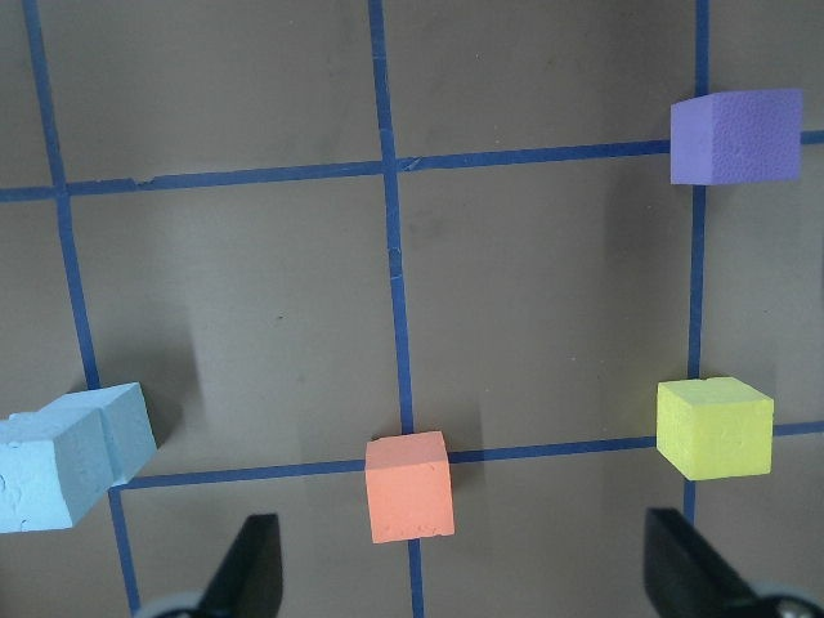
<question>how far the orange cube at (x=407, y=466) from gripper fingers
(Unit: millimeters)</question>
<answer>280 millimeters</answer>
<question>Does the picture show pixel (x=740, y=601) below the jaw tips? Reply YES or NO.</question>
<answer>YES</answer>
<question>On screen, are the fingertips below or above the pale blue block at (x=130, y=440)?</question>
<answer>below</answer>
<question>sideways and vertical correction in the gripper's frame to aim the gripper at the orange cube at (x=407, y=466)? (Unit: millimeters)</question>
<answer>18 millimeters left, 82 millimeters down</answer>
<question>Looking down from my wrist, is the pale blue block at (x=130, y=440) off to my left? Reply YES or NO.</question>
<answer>YES</answer>
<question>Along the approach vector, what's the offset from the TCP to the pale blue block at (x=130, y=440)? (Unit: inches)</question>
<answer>11.0 inches</answer>
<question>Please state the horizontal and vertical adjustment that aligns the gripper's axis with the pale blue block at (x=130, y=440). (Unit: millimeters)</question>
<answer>224 millimeters left, 66 millimeters down</answer>
